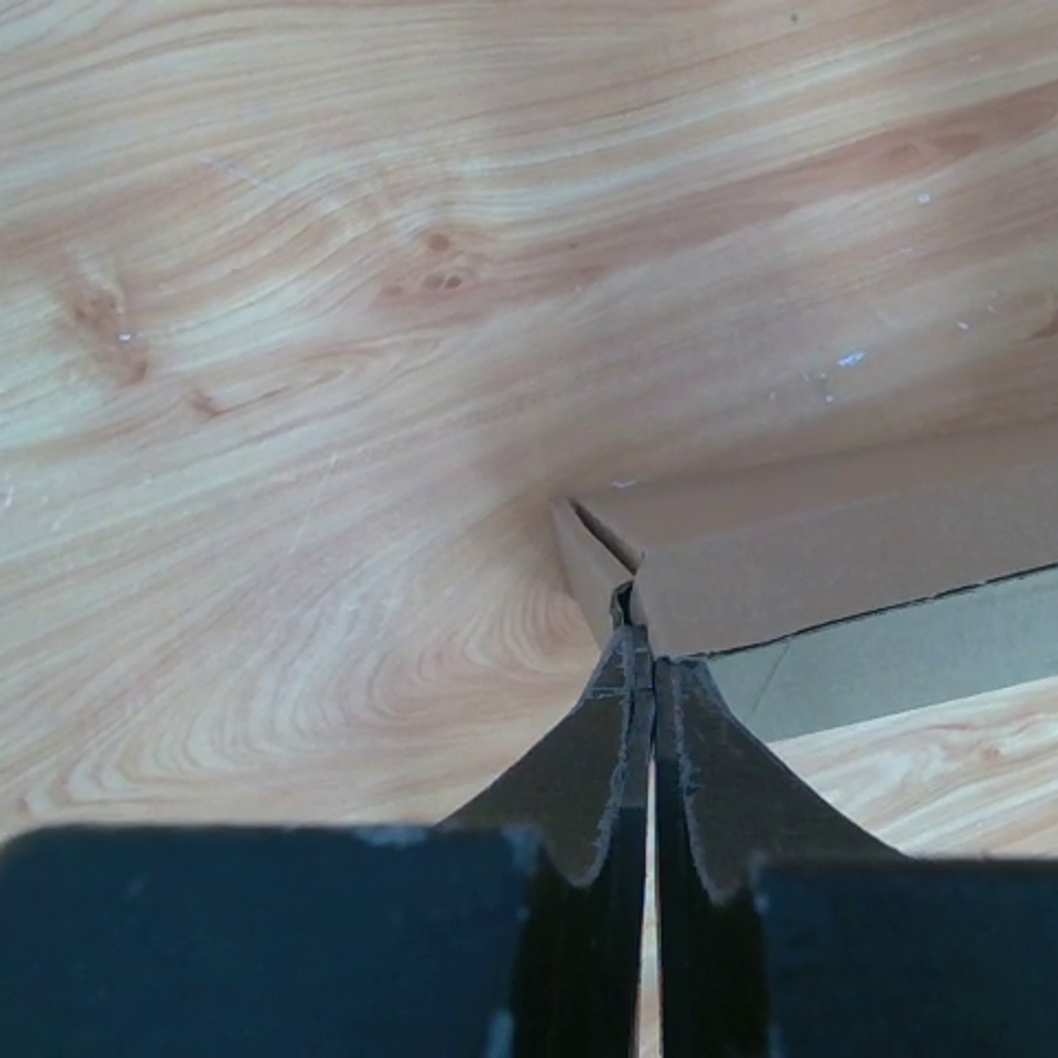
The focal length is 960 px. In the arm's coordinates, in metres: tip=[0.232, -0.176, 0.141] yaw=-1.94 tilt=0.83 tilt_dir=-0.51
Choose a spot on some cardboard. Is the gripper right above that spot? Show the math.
Cardboard: pixel (772, 552)
Spot straight below the gripper: (583, 565)
Error right in the picture ≈ 0.019 m
Error up in the picture ≈ 0.015 m
Picture right, in the arm's axes = (cos(yaw), sin(yaw)) = (cos(-1.94), sin(-1.94)) = (-0.361, -0.933)
Picture up, in the arm's axes = (-sin(yaw), cos(yaw)) = (0.933, -0.361)
Move = error right * picture right + error up * picture up = 0.019 * (-0.361, -0.933) + 0.015 * (0.933, -0.361) = (0.007, -0.023) m
New position = tip + move = (0.232, -0.176) + (0.007, -0.023) = (0.239, -0.199) m
Length of the move = sqrt(0.007^2 + (-0.023)^2) = 0.024 m
Lined up (within 0.02 m)? 0.024 >= 0.02, so no
